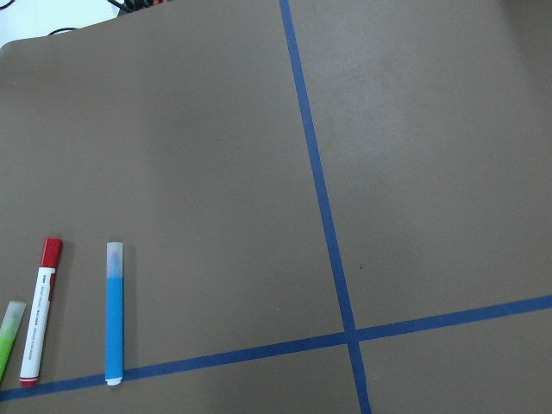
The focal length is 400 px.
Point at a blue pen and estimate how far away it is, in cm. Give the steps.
Pixel: (114, 304)
Opposite edges: (114, 242), (114, 385)
Size in the image = 385 - 242 = 143 px
True size ≈ 13.4 cm
Distance = focal length * true size / size in the image = 400 * 13.4 / 143 = 37.5 cm
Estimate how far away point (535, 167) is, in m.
0.360
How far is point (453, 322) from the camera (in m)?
0.342
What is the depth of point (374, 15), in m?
0.421
